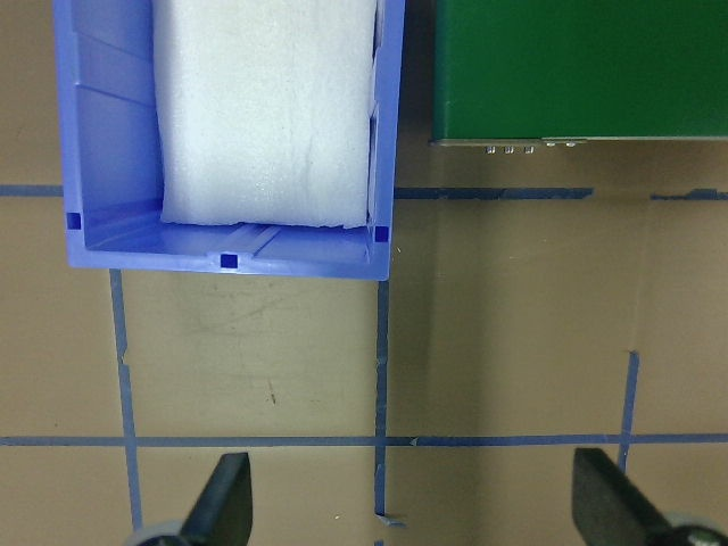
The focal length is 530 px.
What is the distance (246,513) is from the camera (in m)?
0.142

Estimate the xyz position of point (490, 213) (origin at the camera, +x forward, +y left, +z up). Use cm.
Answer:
(46.7, -11.0, 5.5)

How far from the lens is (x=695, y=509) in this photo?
539 mm

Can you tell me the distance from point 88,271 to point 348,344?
9.52 inches

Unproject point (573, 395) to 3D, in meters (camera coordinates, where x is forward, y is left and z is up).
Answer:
(0.508, -0.199, -0.116)

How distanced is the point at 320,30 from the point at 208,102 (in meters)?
0.102

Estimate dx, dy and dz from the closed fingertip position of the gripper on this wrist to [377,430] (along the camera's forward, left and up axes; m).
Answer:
(0.349, 0.003, -0.093)

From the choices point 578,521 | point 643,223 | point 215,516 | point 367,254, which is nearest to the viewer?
point 215,516

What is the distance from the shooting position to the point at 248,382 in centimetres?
49.6

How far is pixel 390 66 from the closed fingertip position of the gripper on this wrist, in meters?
0.232

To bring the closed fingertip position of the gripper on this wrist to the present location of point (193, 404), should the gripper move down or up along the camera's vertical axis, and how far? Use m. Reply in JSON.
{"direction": "down", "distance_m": 0.065}

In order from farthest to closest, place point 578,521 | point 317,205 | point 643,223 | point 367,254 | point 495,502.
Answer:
point 495,502
point 643,223
point 317,205
point 367,254
point 578,521

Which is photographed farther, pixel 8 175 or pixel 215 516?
pixel 8 175

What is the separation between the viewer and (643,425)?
0.517 metres

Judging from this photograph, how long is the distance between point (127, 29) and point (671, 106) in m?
0.390

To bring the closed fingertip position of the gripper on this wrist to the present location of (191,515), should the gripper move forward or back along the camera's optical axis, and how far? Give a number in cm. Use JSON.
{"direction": "back", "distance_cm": 4.6}

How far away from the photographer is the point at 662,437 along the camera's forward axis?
0.520 m

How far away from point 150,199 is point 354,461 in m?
0.305

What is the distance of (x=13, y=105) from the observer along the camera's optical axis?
43.8 centimetres

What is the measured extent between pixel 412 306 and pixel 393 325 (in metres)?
0.025

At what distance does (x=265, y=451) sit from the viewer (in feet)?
1.677

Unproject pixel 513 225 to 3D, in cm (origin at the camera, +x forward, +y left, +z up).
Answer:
(47.1, -13.1, 4.4)

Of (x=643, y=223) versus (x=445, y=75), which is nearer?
(x=445, y=75)

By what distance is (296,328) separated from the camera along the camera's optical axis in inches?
19.11

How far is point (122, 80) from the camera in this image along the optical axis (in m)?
0.362

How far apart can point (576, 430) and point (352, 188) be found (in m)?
0.323

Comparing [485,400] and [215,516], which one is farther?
[485,400]
